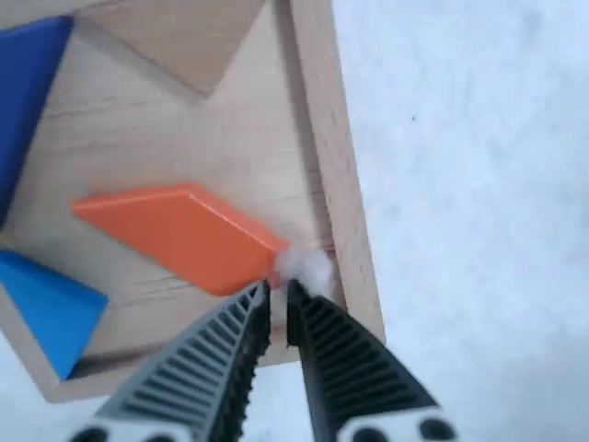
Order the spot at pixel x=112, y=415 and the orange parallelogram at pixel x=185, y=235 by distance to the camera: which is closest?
The spot at pixel x=112, y=415.
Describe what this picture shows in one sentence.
A black gripper reaches over a wooden tray holding flat coloured puzzle pieces, set on a pale mottled surface.
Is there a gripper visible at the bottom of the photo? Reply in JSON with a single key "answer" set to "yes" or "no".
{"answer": "yes"}
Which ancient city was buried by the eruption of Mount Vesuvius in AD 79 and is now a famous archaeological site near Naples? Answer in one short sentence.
The city was Pompeii.
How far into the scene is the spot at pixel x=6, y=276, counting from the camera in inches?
5.0 inches.
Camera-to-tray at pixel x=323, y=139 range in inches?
4.5 inches.
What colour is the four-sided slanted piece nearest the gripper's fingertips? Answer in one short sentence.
The piece is orange.
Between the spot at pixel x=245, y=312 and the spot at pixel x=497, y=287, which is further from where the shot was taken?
The spot at pixel x=497, y=287.
